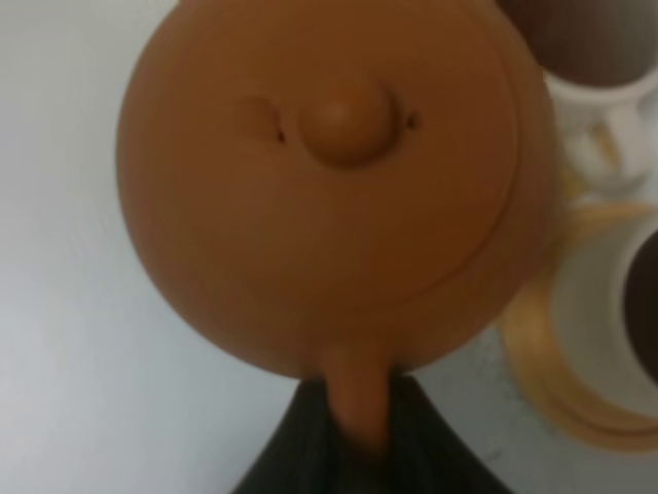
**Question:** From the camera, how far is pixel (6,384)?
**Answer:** Roughly 16.9 cm

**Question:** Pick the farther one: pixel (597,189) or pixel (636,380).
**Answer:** Pixel (597,189)

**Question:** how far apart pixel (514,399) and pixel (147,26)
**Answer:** Roughly 14.9 cm

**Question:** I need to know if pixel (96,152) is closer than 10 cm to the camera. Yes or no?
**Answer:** No

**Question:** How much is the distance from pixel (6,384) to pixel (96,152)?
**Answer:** Roughly 6.7 cm

